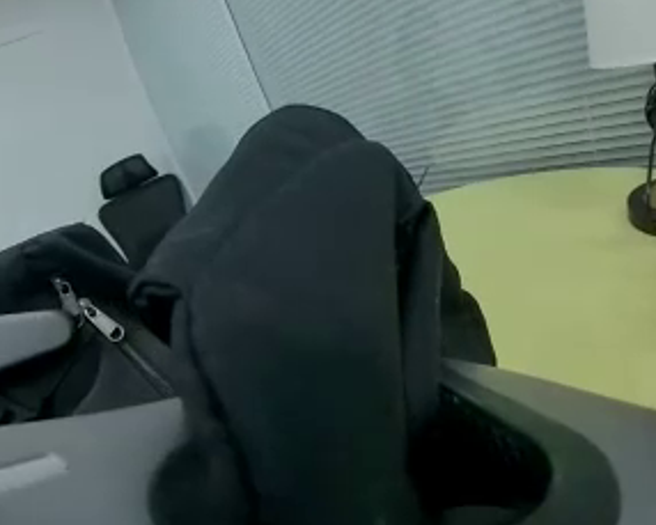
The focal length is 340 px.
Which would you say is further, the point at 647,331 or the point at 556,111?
the point at 556,111

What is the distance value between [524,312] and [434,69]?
560 millimetres

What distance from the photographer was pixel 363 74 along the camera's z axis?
0.779m

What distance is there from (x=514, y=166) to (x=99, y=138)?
218.5cm

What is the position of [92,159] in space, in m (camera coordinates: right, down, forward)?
(-1.410, -0.536, 1.844)

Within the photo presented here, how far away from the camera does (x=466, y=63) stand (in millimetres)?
587

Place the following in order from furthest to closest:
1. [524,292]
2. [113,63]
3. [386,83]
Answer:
[113,63] → [386,83] → [524,292]

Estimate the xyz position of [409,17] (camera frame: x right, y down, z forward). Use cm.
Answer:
(16.4, -52.3, 60.6)

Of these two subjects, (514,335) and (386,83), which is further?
(386,83)

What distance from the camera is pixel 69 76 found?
1673 millimetres

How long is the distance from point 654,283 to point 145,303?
16.87 inches

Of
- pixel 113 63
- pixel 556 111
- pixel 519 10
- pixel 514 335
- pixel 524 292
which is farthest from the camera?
pixel 113 63

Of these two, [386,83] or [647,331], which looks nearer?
[647,331]

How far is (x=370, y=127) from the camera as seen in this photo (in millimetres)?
865

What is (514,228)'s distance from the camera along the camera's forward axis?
0.501 metres

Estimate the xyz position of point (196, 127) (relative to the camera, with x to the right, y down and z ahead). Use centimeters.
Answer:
(-65.7, -62.5, 156.9)

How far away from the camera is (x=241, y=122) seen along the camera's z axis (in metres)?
1.265

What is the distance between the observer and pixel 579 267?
1.189 ft

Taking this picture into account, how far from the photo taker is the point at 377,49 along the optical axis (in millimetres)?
709

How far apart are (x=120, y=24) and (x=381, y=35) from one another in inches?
75.10

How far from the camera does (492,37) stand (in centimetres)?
52.1

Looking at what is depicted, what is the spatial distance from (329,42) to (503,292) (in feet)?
2.486

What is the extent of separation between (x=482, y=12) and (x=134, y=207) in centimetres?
207.2
